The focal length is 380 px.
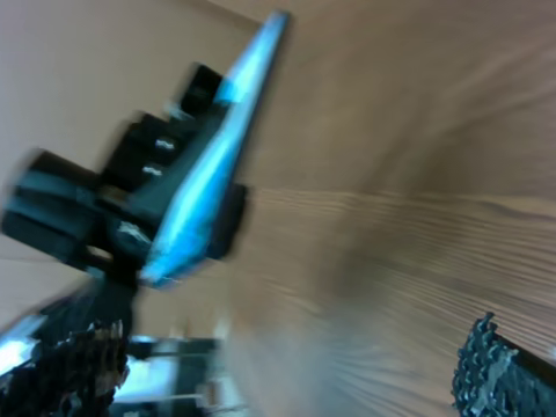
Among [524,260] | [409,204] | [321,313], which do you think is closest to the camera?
[524,260]

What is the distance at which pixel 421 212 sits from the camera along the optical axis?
364 mm

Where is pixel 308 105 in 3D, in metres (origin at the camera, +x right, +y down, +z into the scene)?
(0.055, -0.180, 0.658)

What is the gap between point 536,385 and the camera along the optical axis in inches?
2.54

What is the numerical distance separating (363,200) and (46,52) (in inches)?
28.53

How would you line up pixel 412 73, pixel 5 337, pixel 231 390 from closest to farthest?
1. pixel 5 337
2. pixel 412 73
3. pixel 231 390

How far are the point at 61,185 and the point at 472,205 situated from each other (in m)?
0.322

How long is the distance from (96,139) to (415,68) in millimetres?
682

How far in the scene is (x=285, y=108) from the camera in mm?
763

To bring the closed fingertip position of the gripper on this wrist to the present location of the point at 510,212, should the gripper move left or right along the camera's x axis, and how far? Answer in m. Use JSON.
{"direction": "right", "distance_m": 0.173}

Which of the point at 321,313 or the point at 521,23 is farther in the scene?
the point at 321,313

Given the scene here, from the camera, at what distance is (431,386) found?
322 millimetres

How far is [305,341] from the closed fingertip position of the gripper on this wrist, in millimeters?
476

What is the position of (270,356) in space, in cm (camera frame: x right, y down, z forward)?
(-1.2, 25.5, 64.9)

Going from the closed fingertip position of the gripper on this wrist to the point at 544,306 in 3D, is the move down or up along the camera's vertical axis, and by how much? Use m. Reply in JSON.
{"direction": "down", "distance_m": 0.032}

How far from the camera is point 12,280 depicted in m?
0.784

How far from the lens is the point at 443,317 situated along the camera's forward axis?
1.051 ft

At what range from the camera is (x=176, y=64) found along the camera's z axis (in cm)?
88.2

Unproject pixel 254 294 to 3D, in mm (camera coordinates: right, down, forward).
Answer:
(-46, 175, 768)

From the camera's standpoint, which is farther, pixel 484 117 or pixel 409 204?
pixel 409 204

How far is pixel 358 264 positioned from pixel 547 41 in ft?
0.934

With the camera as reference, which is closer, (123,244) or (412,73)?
(123,244)

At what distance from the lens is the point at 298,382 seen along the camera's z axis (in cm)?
54.3

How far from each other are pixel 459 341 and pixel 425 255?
3.19 inches

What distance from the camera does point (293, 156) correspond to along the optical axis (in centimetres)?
68.5

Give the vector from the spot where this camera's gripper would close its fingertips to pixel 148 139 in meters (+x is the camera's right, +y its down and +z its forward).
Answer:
(-0.087, -0.079, 0.152)

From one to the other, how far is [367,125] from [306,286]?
9.86 inches
